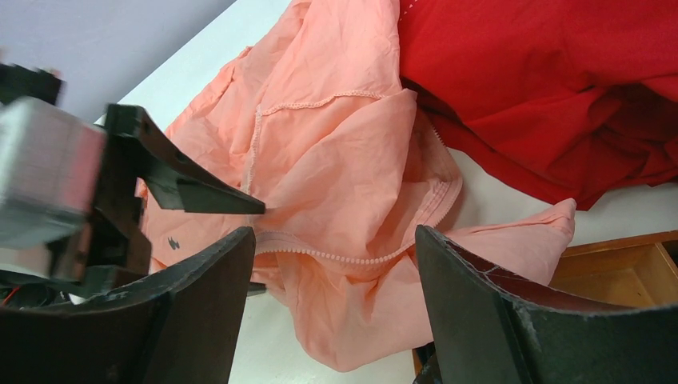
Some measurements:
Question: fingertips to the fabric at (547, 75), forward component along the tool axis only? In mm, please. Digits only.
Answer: 126

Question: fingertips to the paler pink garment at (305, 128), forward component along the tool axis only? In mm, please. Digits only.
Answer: 168

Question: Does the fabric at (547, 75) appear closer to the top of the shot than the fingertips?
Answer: yes

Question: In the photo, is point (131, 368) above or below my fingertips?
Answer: below

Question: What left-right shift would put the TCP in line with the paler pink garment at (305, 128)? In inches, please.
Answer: left 1.1

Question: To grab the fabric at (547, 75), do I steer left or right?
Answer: right

